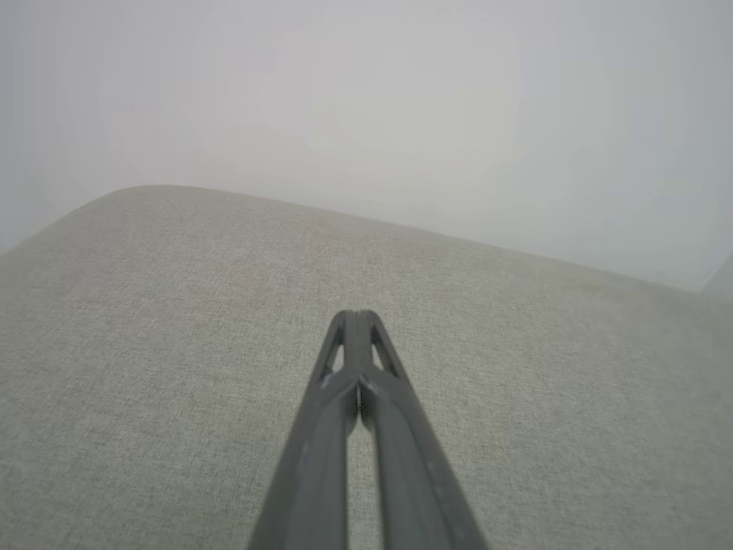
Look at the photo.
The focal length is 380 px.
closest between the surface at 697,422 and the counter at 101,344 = the counter at 101,344
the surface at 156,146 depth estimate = 589 mm
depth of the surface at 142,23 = 496 mm
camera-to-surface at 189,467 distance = 188 mm
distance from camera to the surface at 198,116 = 566 mm
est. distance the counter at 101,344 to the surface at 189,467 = 110 mm
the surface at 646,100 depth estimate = 548 mm
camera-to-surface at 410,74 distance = 533 mm
